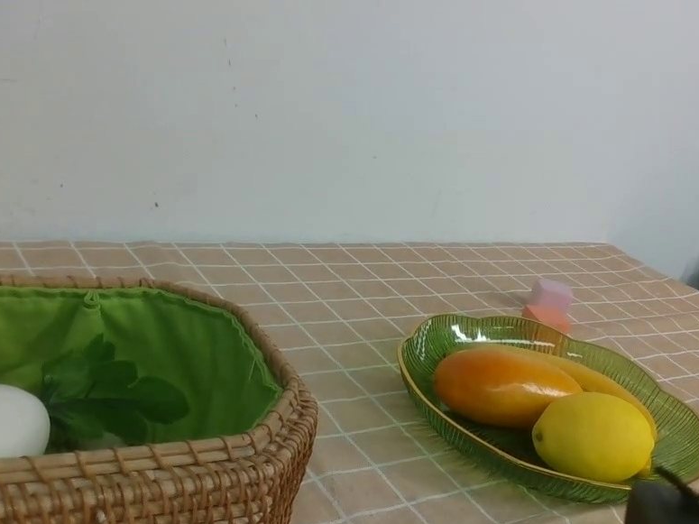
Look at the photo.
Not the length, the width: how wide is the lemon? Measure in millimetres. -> 80 mm.
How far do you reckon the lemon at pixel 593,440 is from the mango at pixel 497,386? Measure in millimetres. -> 85 mm.
